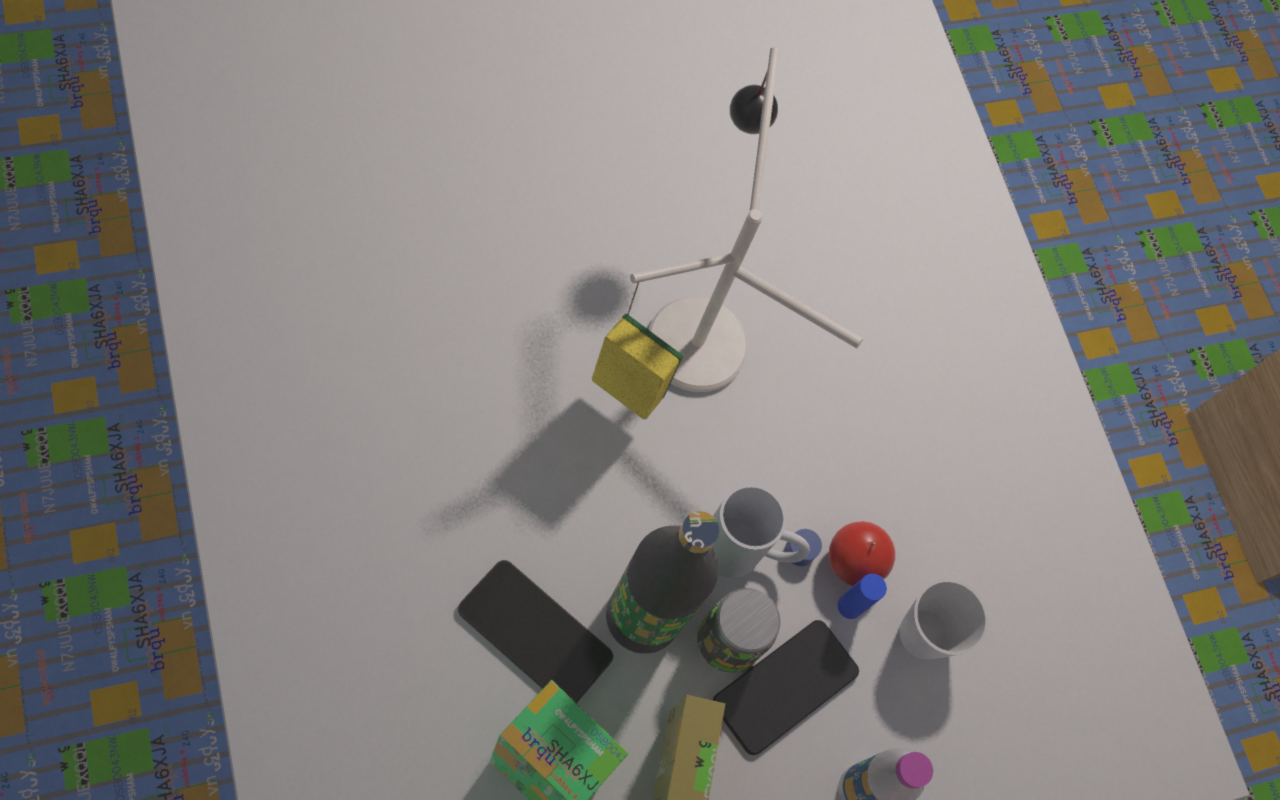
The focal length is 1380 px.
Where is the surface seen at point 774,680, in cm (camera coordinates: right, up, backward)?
(13.3, -27.7, -136.1)

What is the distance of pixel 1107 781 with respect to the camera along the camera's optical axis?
4.533 feet

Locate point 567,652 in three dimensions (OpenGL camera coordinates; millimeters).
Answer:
(-71, -246, -1340)

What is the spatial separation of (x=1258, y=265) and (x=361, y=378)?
6.506 ft

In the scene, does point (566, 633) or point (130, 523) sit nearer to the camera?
point (566, 633)

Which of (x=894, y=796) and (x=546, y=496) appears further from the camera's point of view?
(x=546, y=496)

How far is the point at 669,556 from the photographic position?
1.151 meters

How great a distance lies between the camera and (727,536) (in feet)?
4.291

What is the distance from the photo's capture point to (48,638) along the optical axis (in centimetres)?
209.7

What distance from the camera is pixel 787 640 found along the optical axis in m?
1.380

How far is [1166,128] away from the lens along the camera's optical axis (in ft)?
9.157

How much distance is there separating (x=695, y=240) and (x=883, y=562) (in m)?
0.422

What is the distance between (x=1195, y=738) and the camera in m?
1.413

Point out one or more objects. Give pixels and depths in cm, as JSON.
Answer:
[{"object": "mug", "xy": [752, 527], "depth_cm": 141.7}, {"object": "box", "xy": [556, 749], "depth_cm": 114.7}]

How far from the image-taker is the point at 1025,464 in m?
1.501

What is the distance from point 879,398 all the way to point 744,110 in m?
0.367

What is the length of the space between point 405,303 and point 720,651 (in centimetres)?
49.7

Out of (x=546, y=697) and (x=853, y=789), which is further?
(x=853, y=789)
